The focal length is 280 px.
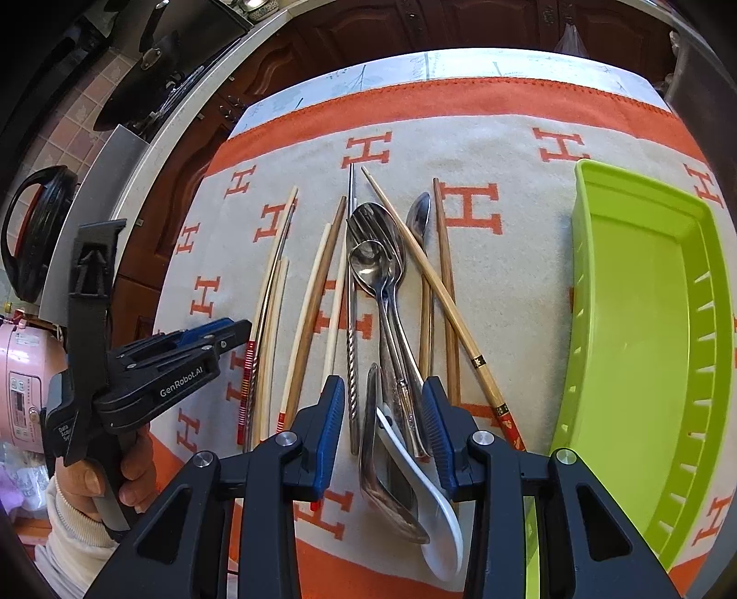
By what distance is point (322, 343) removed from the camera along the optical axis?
0.20 metres

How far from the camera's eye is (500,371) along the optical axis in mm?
153

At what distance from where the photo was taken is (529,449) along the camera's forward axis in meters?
0.14

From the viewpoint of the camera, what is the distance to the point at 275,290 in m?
0.22

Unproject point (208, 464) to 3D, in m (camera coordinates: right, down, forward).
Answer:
(-0.049, 0.042, 0.061)

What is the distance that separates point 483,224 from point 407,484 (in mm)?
175

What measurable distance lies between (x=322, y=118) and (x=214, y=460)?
1.125ft

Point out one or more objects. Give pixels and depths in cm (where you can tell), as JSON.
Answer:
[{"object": "pink cooker", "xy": [23, 383]}, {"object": "red-banded chopstick", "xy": [248, 369], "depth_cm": 21.2}, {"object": "empty lime-green tray", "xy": [645, 346]}, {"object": "twisted metal chopstick", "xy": [353, 369], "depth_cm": 18.1}, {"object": "white ceramic spoon", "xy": [437, 520], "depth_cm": 13.3}]

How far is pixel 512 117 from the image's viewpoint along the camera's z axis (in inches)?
7.31

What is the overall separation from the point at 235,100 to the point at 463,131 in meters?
0.54

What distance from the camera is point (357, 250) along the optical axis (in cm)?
18.5

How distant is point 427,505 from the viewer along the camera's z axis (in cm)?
14.0

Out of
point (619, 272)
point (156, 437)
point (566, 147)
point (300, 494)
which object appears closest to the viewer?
point (300, 494)

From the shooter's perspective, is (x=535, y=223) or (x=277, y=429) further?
(x=277, y=429)

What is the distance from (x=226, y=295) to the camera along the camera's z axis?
9.70 inches

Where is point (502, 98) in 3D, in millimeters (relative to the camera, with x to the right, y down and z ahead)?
(117, -211, 193)

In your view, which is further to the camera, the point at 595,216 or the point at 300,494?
the point at 595,216

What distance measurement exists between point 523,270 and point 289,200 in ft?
0.69
